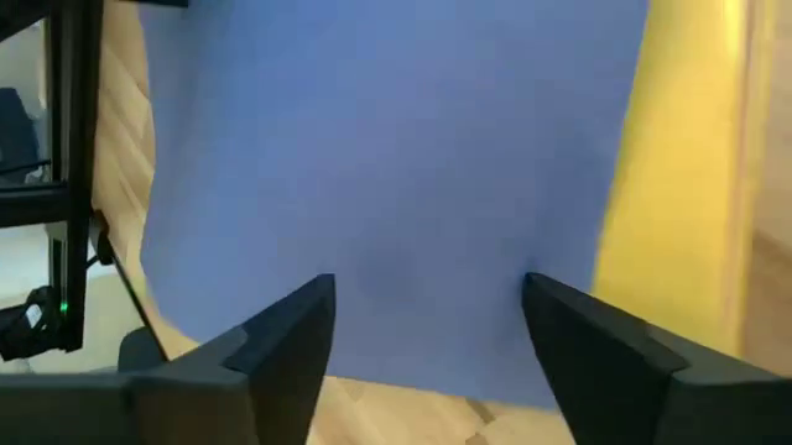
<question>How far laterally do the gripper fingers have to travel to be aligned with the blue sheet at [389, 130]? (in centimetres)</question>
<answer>1.4 cm left.</answer>
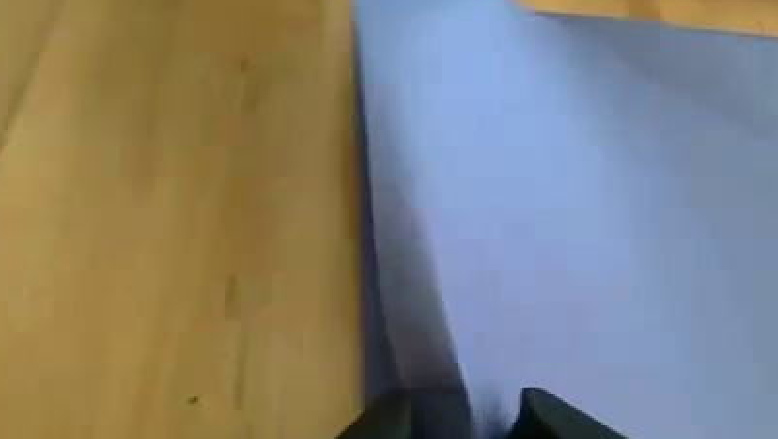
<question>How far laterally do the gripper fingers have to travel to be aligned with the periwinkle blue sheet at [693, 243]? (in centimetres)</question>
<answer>6.6 cm right.</answer>
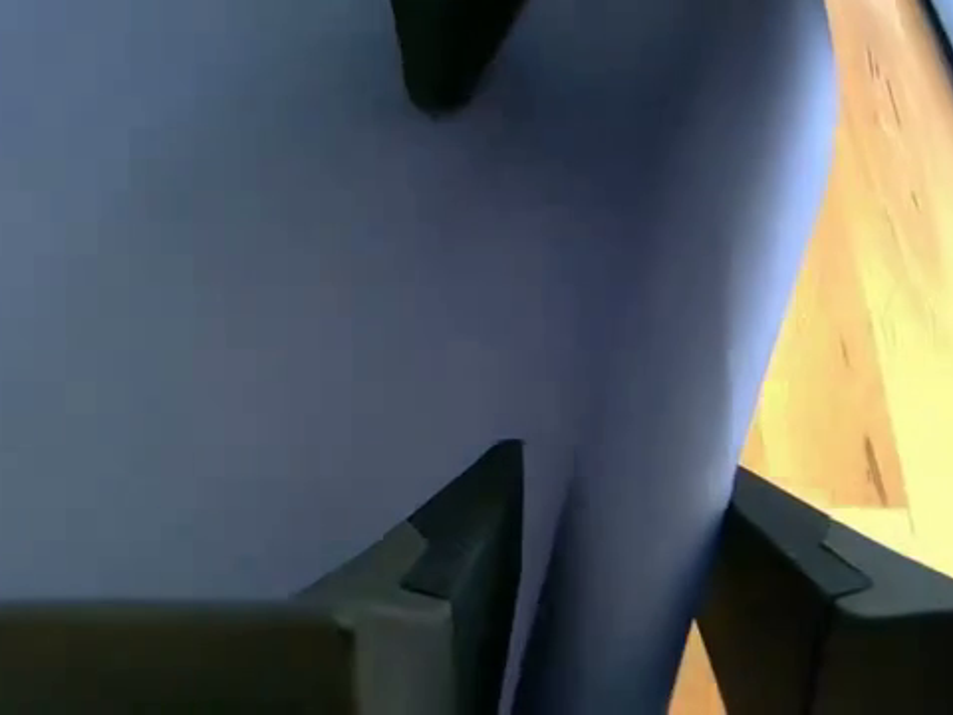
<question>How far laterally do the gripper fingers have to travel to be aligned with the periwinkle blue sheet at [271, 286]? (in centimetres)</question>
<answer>6.9 cm left.</answer>
